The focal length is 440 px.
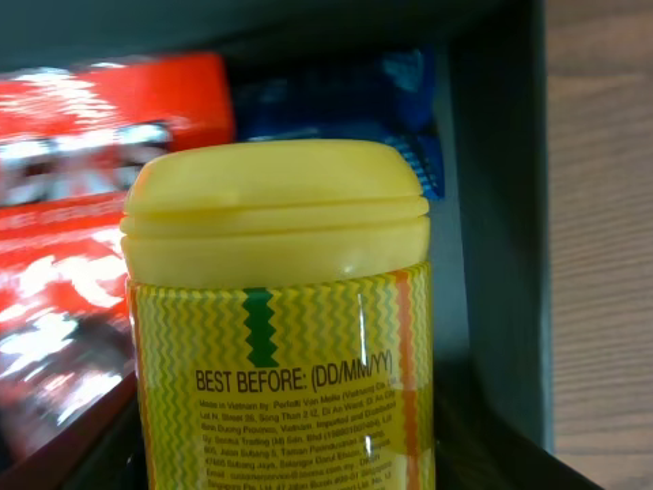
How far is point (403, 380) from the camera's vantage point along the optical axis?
0.067 metres

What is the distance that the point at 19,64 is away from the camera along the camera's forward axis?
4.22 inches

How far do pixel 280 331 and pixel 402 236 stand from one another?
0.92 inches

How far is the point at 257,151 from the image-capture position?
6.3cm

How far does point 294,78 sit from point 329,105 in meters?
0.016

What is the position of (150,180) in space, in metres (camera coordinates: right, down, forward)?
(-0.027, -0.010, 0.065)

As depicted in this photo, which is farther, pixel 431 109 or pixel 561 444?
pixel 561 444

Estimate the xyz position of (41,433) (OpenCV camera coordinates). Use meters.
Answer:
(-0.094, 0.062, 0.136)

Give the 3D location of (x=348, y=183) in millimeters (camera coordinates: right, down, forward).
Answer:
(3, -9, 63)

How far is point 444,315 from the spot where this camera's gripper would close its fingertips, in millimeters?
126

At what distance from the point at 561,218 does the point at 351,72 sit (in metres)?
0.109

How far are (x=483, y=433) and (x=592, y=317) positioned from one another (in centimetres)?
16.5

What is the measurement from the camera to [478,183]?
0.597 feet

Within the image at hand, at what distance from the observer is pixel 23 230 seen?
11.6 centimetres

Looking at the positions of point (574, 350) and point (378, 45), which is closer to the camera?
point (378, 45)

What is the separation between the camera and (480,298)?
0.194 metres

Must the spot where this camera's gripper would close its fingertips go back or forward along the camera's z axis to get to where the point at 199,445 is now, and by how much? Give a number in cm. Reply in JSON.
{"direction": "back", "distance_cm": 3.4}

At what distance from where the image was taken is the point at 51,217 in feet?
0.383

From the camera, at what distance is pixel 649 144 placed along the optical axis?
18.6 cm

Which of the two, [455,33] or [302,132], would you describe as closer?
[302,132]

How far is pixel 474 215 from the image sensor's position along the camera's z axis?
0.611ft

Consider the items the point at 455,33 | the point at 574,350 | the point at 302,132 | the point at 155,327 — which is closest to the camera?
the point at 155,327

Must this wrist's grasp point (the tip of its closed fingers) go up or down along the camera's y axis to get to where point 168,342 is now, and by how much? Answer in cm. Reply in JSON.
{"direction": "up", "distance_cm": 2.0}

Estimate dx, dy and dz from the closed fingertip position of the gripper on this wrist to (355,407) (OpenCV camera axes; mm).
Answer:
(14, -12, -32)

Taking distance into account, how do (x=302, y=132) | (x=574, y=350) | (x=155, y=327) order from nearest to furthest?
(x=155, y=327)
(x=302, y=132)
(x=574, y=350)

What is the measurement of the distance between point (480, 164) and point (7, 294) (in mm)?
171
